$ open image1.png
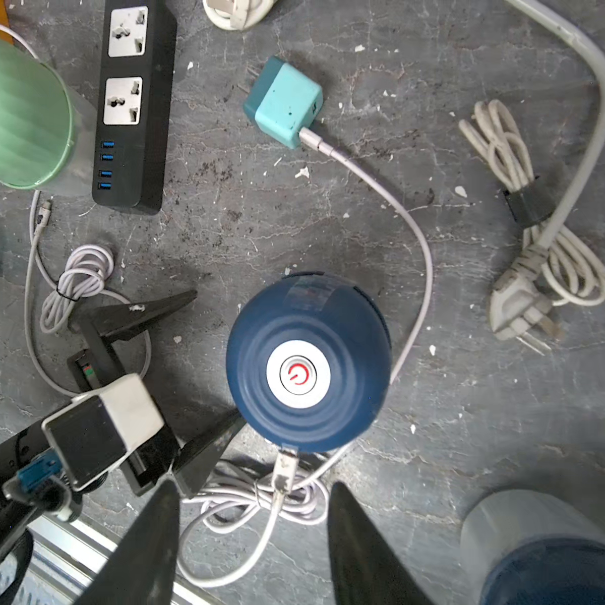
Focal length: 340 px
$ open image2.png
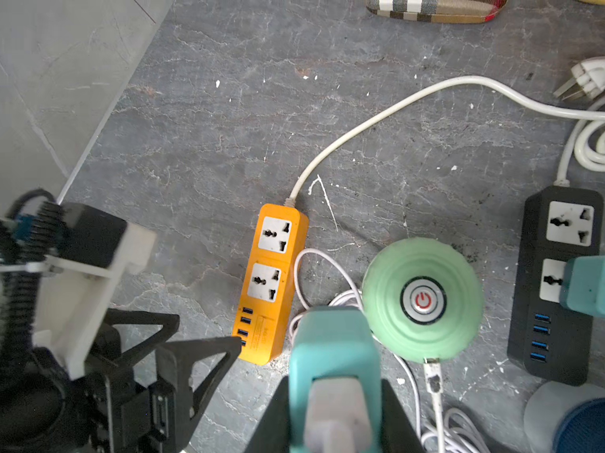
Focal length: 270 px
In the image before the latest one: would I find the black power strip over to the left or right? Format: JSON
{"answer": "left"}
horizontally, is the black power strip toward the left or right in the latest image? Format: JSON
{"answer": "right"}
